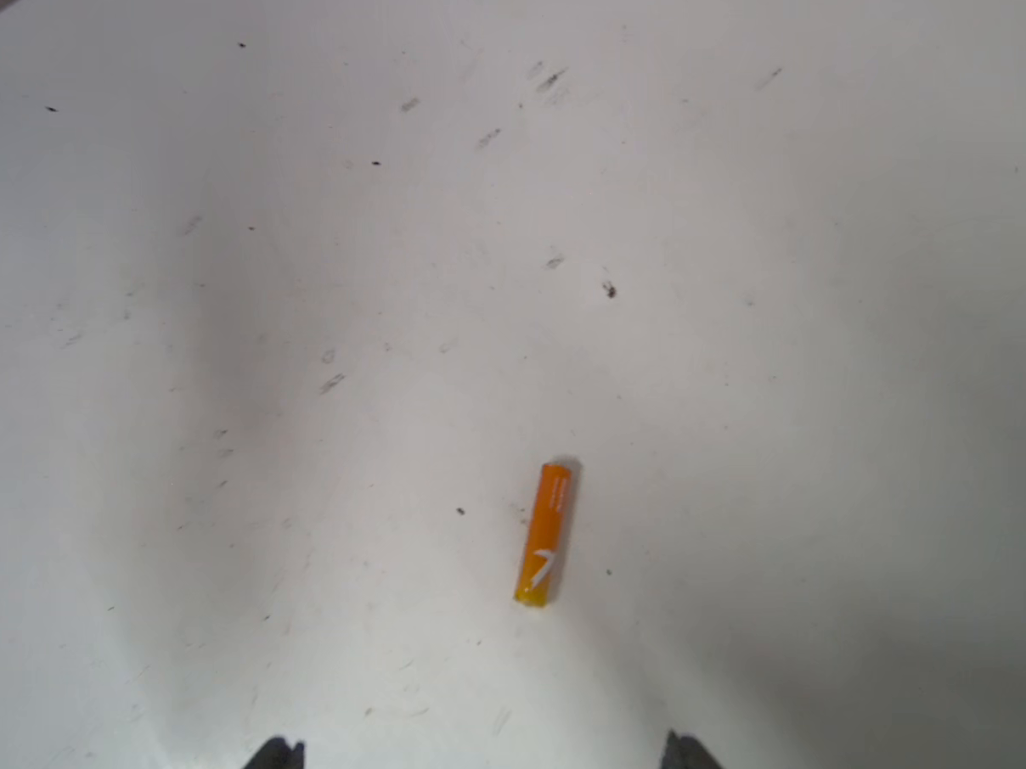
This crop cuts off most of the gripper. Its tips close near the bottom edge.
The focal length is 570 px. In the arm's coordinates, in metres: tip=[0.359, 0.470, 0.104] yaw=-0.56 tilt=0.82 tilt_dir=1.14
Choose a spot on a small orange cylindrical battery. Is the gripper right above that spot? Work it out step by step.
Small orange cylindrical battery: pixel (549, 515)
Where the gripper would land: (512, 713)
Gap right in the picture ≈ 0.013 m
Gap up in the picture ≈ 0.056 m
Picture right, in the arm's axes = (cos(yaw), sin(yaw)) = (cos(-0.56), sin(-0.56)) = (0.847, -0.531)
Picture up, in the arm's axes = (-sin(yaw), cos(yaw)) = (0.531, 0.847)
Move = gap right · picture right + gap up · picture up = 0.013 · (0.847, -0.531) + 0.056 · (0.531, 0.847) = (0.041, 0.041) m
New position = tip + move = (0.359, 0.470) + (0.041, 0.041) = (0.400, 0.511) m
Length of the move = √(0.041² + 0.041²) = 0.058 m
Lined up (within 0.02 m)? 0.058 ≥ 0.02, so no
